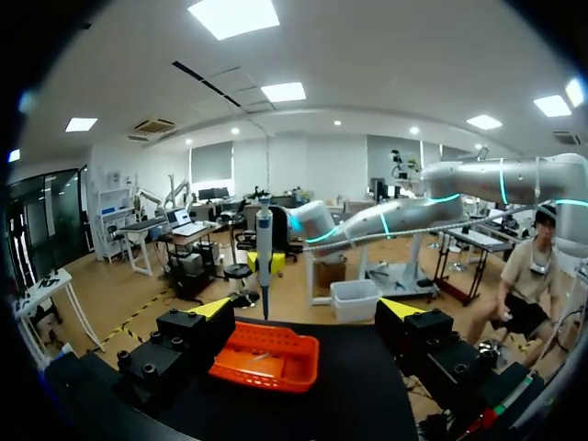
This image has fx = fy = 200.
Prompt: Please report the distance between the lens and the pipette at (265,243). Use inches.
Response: 11.6 in.

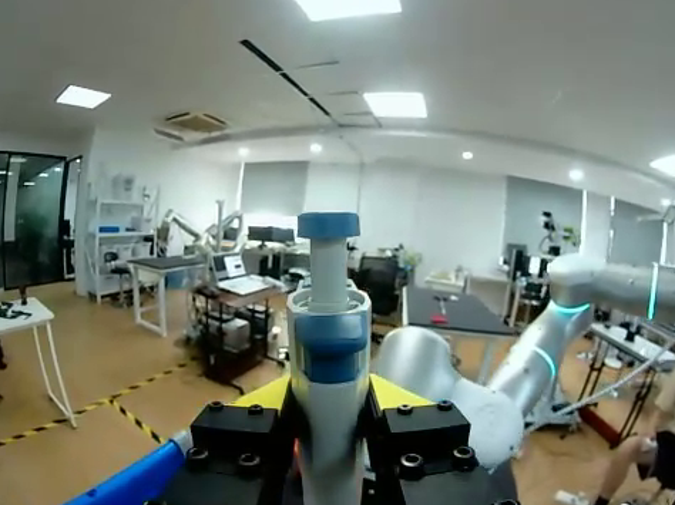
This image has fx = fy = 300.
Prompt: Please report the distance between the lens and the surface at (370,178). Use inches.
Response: 210.6 in.

